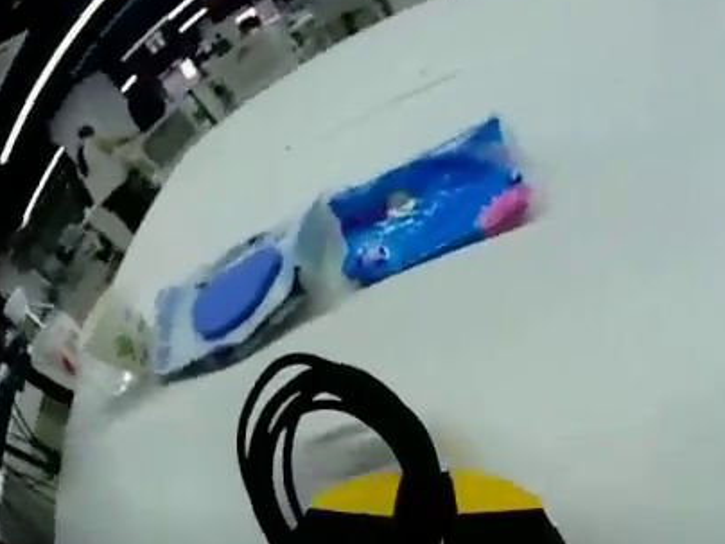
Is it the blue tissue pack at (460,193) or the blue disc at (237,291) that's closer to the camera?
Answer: the blue tissue pack
